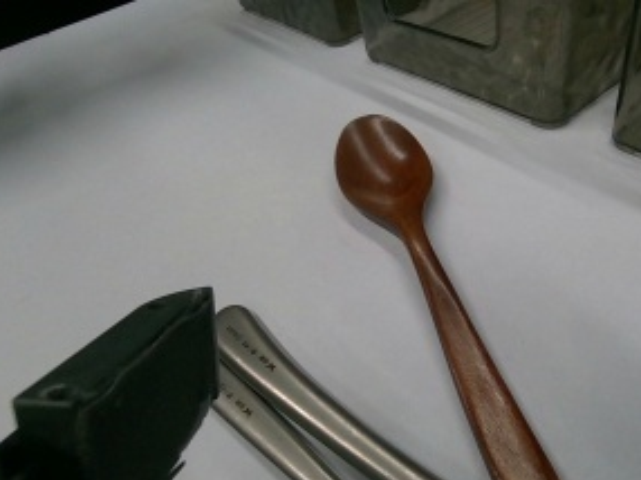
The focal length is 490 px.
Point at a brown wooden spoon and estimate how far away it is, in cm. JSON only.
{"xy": [384, 167], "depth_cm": 20.3}
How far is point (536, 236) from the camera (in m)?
0.187
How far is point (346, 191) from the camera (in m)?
0.210
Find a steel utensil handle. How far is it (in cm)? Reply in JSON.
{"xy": [247, 413], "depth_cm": 15.2}
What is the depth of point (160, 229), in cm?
23.3
